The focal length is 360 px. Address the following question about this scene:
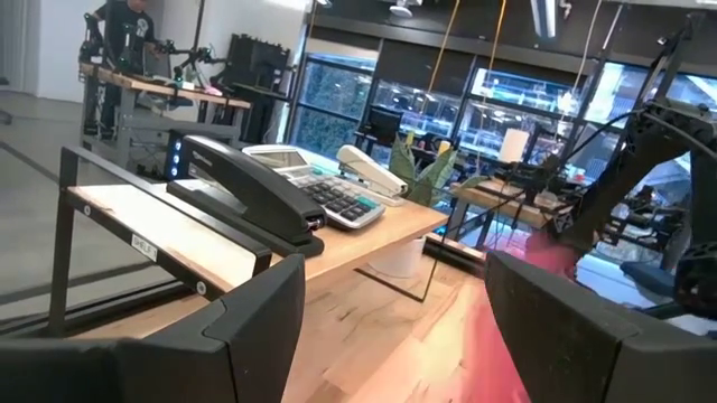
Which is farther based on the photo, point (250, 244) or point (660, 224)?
point (660, 224)

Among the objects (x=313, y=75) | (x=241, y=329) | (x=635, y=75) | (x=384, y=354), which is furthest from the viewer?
(x=313, y=75)

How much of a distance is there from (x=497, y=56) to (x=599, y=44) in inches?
35.73

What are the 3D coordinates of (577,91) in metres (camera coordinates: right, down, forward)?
(2.066, -1.092, 3.452)

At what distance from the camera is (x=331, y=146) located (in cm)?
417.2

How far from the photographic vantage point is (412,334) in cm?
48.3

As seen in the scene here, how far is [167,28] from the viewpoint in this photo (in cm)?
312.8

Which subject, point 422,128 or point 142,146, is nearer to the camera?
point 142,146

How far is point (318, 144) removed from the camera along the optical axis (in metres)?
4.221

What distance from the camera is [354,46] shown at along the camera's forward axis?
401.9 centimetres

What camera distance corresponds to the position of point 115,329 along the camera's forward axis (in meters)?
0.348

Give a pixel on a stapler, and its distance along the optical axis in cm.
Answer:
[252,191], 28.7 cm

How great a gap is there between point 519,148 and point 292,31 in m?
2.578

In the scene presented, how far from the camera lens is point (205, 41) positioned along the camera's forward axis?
3316mm

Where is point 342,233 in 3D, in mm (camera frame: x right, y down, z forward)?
(-19, 27, 349)

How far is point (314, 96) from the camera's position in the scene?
13.785 feet

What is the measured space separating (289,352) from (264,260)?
11.4 centimetres

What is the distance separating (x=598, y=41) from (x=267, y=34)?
3193mm
